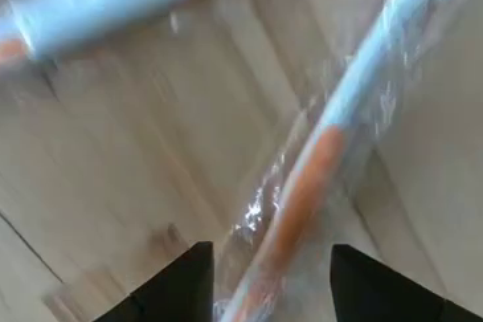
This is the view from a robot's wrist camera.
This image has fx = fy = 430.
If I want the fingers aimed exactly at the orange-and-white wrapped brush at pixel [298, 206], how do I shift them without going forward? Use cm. right: 0.7 cm; up: 1.3 cm
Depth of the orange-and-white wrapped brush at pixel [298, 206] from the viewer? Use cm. 11.8 cm
